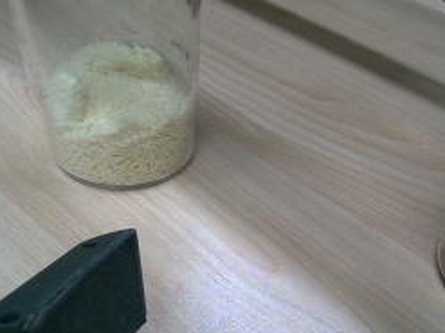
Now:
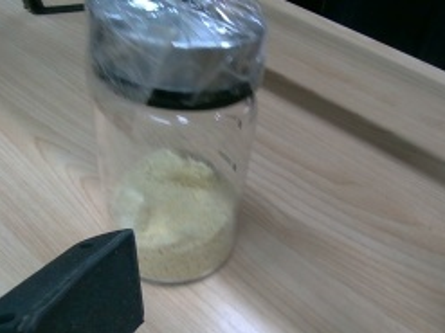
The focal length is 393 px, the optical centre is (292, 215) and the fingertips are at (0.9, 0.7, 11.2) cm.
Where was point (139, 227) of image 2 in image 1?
[75, 117]
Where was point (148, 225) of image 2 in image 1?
[86, 115]
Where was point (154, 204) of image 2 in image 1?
[93, 93]
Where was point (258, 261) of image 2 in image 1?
[222, 169]
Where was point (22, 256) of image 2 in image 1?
out of view
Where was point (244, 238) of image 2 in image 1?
[207, 146]
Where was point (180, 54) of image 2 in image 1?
out of view
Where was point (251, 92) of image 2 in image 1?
out of view
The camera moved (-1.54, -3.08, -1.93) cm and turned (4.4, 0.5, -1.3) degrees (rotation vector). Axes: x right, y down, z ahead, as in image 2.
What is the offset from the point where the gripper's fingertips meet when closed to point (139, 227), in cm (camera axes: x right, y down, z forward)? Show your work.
Match in image 1: (75, 117)
Lens distortion: small
Without the rotation = (75, 117) rotated by (-4.4, -0.5, 1.3) degrees = (76, 143)
Disparity in y = 143 − 227 = -84 px
Pixels from centre = 143 − 215 = -72 px
Depth = (focal length × move down − pixels from centre × move ahead) / disparity = (393 × (-3.08) − (-72) × (-1.93)) / (-84) = (-1210.44 − 138.96) / (-84) = -1349.4 / (-84) = 16.1 cm
Right of the camera = (x − centre x) × depth / focal length = (139 − 292) × 16.1 / 393 = -6.3 cm
Down from the camera = (y − centre y) × depth / focal length = (227 − 215) × 16.1 / 393 = 0.5 cm
From the fingertips = (right, down, depth) − fingertips = (-6.3, 0.5, 16.1) − (0.9, 0.7, 11.2) = (-7.2, -0.2, 4.9) cm
Is that point where the fingertips would close? no
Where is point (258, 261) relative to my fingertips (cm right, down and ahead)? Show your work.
Match in image 1: (222, 169)
Lens distortion: small
Without the rotation = (222, 169) rotated by (-4.4, -0.5, 1.3) degrees = (220, 198)
Disparity in y = 198 − 261 = -63 px
Pixels from centre = 198 − 215 = -17 px
Depth = (focal length × move down − pixels from centre × move ahead) / disparity = (393 × (-3.08) − (-17) × (-1.93)) / (-63) = (-1210.44 − 32.81) / (-63) = -1243.25 / (-63) = 19.7 cm
Right of the camera = (x − centre x) × depth / focal length = (258 − 292) × 19.7 / 393 = -1.7 cm
Down from the camera = (y − centre y) × depth / focal length = (261 − 215) × 19.7 / 393 = 2.3 cm
From the fingertips = (right, down, depth) − fingertips = (-1.7, 2.3, 19.7) − (0.9, 0.7, 11.2) = (-2.6, 1.6, 8.5) cm
Is that point where the fingertips would close? no
